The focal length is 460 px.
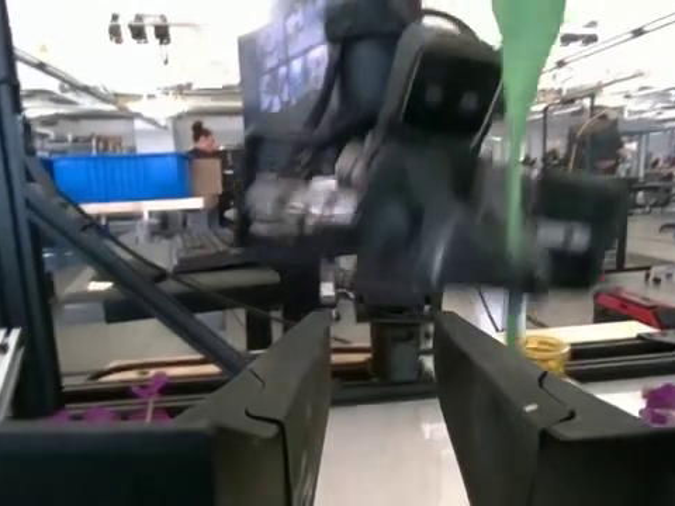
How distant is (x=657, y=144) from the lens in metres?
4.098

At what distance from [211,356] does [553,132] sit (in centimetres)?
450.3

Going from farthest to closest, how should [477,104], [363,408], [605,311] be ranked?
[605,311], [363,408], [477,104]

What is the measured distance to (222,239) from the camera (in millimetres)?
972

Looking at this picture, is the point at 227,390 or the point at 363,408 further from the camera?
the point at 363,408

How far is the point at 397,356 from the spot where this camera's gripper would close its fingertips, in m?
0.382

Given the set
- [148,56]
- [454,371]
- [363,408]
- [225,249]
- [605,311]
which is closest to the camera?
[454,371]

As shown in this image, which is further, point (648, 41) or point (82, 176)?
point (648, 41)

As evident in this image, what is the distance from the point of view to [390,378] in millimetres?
482

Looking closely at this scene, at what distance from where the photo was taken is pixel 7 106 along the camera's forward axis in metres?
0.379

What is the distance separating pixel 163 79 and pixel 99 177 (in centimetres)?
244.9

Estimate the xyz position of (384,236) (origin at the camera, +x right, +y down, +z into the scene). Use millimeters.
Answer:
(21, -7, 200)

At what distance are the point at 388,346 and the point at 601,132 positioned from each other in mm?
4554

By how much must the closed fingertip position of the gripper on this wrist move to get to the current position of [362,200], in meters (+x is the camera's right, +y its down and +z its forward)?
(0.000, -0.043, 0.100)

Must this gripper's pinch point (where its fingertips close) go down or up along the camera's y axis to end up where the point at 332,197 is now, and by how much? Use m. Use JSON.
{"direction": "up", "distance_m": 0.045}

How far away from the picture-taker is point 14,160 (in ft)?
1.263

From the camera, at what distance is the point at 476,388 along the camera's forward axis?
87 millimetres

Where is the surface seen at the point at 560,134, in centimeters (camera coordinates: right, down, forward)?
(207.4, -110.6, 421.5)

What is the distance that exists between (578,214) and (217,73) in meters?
4.115

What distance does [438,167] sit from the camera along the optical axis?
0.632 feet

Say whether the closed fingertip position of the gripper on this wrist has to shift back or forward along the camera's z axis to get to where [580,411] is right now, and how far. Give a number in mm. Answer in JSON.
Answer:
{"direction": "back", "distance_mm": 47}

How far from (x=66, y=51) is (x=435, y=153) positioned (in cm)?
466.5

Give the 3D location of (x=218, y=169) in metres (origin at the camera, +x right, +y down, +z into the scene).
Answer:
(-0.599, -0.421, 2.299)

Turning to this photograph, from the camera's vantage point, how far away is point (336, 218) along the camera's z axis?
21.2 cm

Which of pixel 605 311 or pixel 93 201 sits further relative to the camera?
pixel 605 311

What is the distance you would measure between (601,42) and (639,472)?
5039 mm

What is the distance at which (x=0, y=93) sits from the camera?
1.239ft
